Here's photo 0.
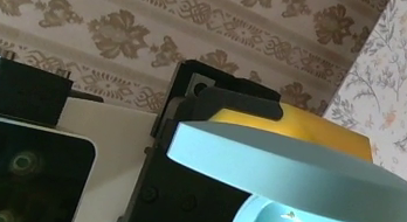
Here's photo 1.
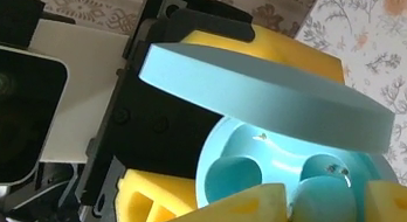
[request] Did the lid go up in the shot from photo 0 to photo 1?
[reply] Yes
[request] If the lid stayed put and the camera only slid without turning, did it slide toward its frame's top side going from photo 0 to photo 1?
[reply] No
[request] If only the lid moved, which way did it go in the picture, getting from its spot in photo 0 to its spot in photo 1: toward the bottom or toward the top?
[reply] Toward the top
